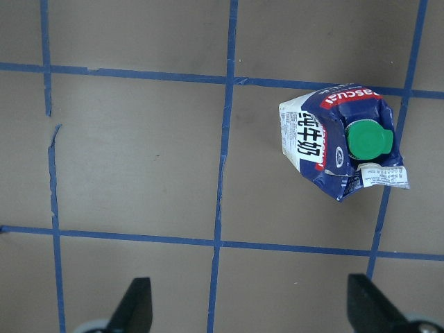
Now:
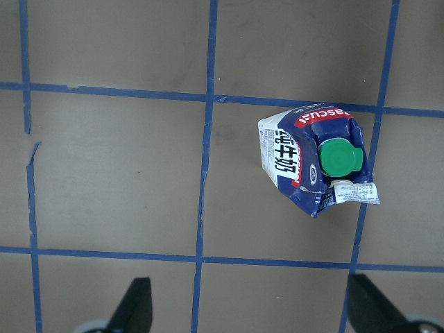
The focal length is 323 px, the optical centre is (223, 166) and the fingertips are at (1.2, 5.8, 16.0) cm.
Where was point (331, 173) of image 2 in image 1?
[358, 156]
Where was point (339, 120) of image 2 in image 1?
[368, 101]
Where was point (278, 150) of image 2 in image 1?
[301, 133]
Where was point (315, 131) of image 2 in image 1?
[342, 112]
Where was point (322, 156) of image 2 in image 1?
[349, 138]
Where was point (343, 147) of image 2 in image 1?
[372, 129]
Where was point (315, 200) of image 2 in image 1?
[341, 183]
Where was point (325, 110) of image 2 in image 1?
[353, 91]
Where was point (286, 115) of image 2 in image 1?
[310, 96]
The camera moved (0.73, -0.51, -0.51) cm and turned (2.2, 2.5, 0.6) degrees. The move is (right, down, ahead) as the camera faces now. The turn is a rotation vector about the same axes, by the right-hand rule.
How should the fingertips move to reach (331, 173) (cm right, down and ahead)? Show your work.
Match in image 1: (358, 156)
Lens distortion: small
Without the rotation = (358, 156) rotated by (-2.2, -2.5, -0.6) degrees = (342, 167)
Shift in x = 342 - 331 = 11 px
Pixels from centre = 342 - 223 = 119 px
Depth = (focal length * move right - pixels from centre * move ahead) / shift = (323 * 0.73 - 119 * (-0.51)) / 11 = (235.79 - (-60.69)) / 11 = 296.48 / 11 = 27.0 cm
Right of the camera = (x - centre x) * depth / focal length = (331 - 223) * 27.0 / 323 = 9.0 cm
Down from the camera = (y - centre y) * depth / focal length = (173 - 166) * 27.0 / 323 = 0.6 cm
From the fingertips = (right, down, depth) - fingertips = (9.0, 0.6, 27.0) - (1.2, 5.8, 16.0) = (7.8, -5.2, 11.0) cm
Is that point where the fingertips would close? no
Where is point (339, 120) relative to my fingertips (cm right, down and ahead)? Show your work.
Match in image 1: (368, 101)
Lens distortion: small
Without the rotation = (368, 101) rotated by (-2.2, -2.5, -0.6) degrees = (350, 113)
Shift in x = 350 - 339 = 11 px
Pixels from centre = 350 - 223 = 127 px
Depth = (focal length * move right - pixels from centre * move ahead) / shift = (323 * 0.73 - 127 * (-0.51)) / 11 = (235.79 - (-64.77)) / 11 = 300.56 / 11 = 27.3 cm
Right of the camera = (x - centre x) * depth / focal length = (339 - 223) * 27.3 / 323 = 9.8 cm
Down from the camera = (y - centre y) * depth / focal length = (120 - 166) * 27.3 / 323 = -3.9 cm
From the fingertips = (right, down, depth) - fingertips = (9.8, -3.9, 27.3) - (1.2, 5.8, 16.0) = (8.6, -9.7, 11.3) cm
Is that point where the fingertips would close? no
